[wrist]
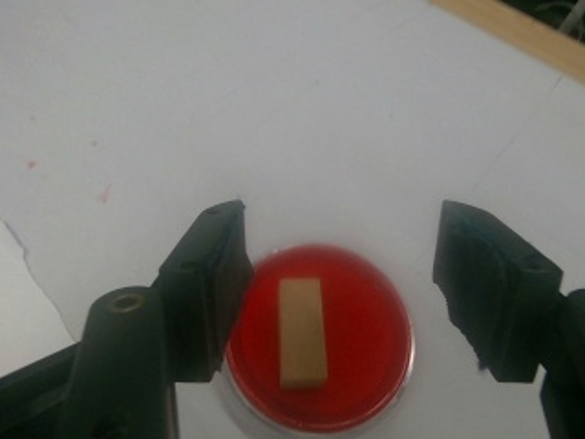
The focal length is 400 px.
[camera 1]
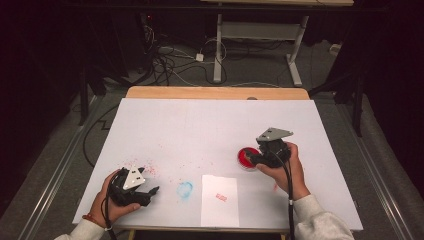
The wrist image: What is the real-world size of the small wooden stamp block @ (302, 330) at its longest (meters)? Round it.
Lengthwise, the small wooden stamp block @ (302, 330) comes in at around 0.04 m.
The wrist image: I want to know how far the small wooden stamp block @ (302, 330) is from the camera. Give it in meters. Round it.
Seen from the camera, the small wooden stamp block @ (302, 330) lies at a depth of 0.13 m.
